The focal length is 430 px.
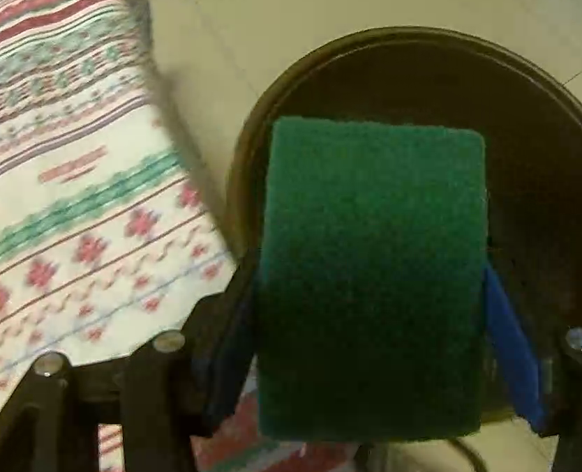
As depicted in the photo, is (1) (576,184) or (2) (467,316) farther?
(1) (576,184)

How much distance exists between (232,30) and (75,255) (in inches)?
22.77

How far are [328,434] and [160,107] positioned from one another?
19.0cm

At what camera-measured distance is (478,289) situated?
100 mm

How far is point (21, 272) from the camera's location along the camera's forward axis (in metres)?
0.177

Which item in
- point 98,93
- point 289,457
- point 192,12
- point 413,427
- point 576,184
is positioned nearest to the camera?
point 413,427

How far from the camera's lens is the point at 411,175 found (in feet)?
0.344

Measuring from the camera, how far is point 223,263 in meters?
0.186

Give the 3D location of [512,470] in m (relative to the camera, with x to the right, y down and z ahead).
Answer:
(0.238, 0.296, 0.408)

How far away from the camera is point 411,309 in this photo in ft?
0.332

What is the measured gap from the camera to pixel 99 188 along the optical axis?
198 millimetres

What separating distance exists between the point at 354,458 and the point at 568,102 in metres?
0.265

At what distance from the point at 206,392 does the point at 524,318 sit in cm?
6.5

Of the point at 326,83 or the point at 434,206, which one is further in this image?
the point at 326,83

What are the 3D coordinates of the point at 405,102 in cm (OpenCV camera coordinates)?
(8.8, -10.3, 31.4)

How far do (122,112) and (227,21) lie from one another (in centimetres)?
52.9

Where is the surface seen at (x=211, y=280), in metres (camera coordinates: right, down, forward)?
(-0.034, 0.020, 0.183)

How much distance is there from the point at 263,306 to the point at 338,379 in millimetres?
26

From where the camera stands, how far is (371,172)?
0.347 feet

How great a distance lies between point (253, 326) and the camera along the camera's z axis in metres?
0.103

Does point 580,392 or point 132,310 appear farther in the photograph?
point 132,310

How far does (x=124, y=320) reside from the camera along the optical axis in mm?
174

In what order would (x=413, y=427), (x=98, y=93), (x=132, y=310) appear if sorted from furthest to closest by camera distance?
1. (x=98, y=93)
2. (x=132, y=310)
3. (x=413, y=427)
